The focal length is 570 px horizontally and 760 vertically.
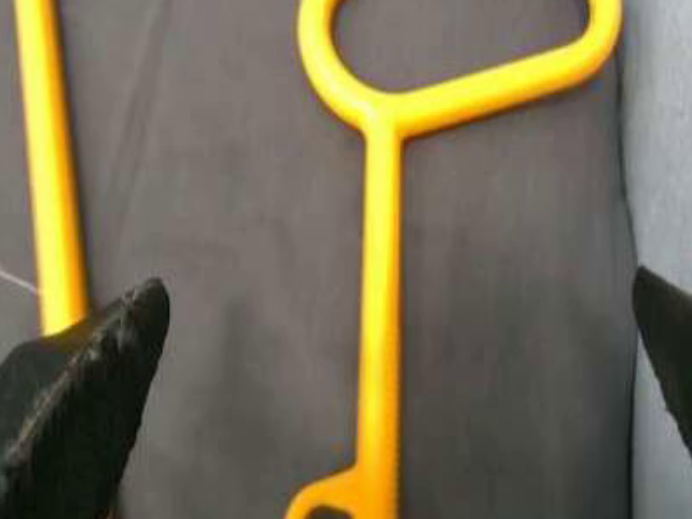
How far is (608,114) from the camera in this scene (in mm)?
213

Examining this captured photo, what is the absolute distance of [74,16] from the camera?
22.3 cm

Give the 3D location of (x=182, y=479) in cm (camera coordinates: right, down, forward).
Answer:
(-5.3, 5.3, 18.2)

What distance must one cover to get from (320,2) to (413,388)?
112mm

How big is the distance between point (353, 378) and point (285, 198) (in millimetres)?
55

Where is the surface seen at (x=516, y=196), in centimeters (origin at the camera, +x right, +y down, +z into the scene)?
(6.1, -1.7, 20.5)

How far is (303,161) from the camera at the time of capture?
0.691ft

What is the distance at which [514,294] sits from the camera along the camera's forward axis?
0.196 meters

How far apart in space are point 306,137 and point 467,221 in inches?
2.48

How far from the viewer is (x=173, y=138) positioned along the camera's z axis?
212 mm

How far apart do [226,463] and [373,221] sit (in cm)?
7.8

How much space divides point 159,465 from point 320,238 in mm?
79

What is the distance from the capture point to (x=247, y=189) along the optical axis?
0.208 metres

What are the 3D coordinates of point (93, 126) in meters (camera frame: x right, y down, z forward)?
(-0.093, -0.037, 0.213)

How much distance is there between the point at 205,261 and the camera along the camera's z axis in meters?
0.202

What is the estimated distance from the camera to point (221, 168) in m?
0.210

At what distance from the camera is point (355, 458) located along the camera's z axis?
0.185 meters

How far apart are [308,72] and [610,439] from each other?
14.3cm
